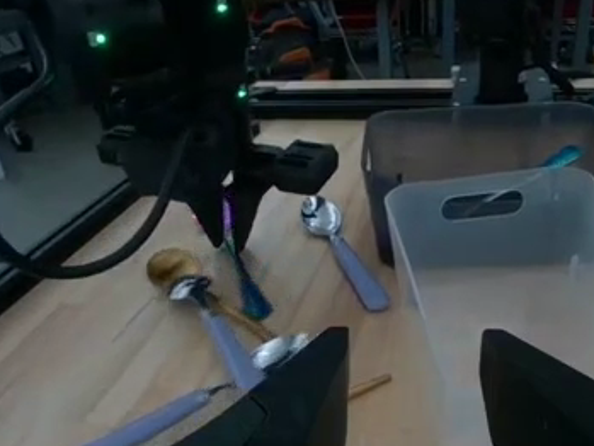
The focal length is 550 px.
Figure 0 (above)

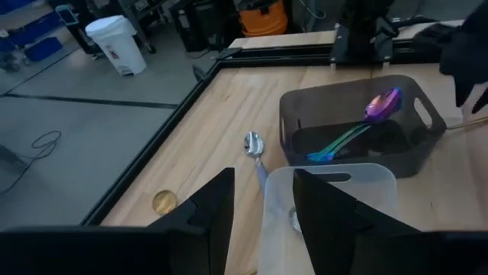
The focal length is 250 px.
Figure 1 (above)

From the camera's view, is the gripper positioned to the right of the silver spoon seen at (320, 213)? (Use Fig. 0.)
yes
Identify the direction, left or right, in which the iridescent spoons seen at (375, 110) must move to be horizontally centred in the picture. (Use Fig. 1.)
left
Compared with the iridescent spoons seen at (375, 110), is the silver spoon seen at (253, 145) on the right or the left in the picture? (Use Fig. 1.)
left
